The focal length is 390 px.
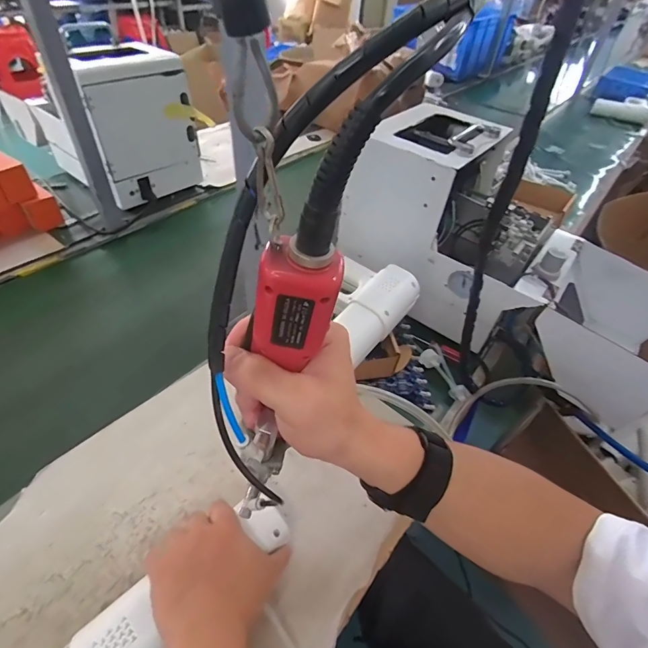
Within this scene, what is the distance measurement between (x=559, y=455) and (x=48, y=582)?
32.52 inches

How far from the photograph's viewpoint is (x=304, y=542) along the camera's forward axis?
0.43 metres

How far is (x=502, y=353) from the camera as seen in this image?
2.174 ft

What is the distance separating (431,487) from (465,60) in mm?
2143

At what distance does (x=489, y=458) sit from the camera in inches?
12.50

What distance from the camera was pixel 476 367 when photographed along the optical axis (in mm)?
626

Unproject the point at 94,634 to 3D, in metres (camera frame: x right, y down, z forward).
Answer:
(-0.188, 0.255, 0.320)

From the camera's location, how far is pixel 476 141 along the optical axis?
1.897 feet

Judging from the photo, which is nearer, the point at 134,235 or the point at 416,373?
the point at 416,373

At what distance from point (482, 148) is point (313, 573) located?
23.45 inches

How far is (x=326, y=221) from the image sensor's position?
16.9 cm

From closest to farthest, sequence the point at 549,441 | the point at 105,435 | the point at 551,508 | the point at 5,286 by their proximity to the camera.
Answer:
the point at 551,508 → the point at 105,435 → the point at 5,286 → the point at 549,441

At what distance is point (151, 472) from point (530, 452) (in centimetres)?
70.8

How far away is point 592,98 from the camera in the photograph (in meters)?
1.94

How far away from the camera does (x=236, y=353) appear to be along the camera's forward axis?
22.5cm

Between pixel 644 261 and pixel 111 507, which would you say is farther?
pixel 644 261

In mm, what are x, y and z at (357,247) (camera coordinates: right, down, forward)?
(57, -131, 671)

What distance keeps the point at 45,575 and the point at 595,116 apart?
250.8 cm

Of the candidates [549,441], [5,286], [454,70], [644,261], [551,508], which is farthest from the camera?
[454,70]

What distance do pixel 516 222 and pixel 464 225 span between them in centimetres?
9.1

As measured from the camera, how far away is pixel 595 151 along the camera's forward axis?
1513mm

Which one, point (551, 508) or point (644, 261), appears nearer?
point (551, 508)

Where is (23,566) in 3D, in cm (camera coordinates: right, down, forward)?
(-30.1, 24.3, 39.1)
